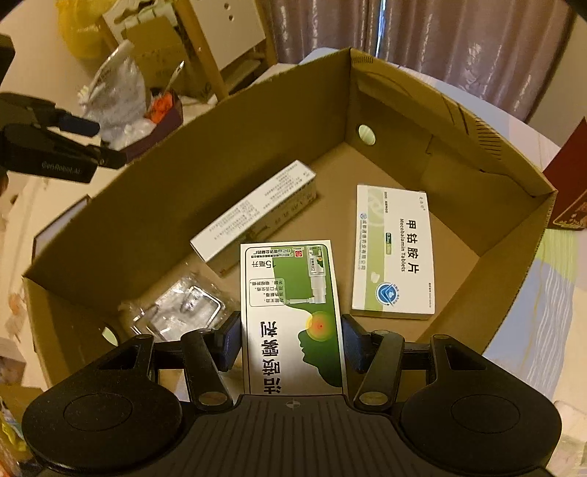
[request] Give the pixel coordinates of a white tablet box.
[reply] 394,253
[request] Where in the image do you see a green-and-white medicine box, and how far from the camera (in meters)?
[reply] 290,308, 0.131 m
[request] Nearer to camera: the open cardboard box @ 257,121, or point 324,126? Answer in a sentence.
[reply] The open cardboard box @ 257,121 is in front.
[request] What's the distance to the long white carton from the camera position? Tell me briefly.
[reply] About 0.229 m from the camera.
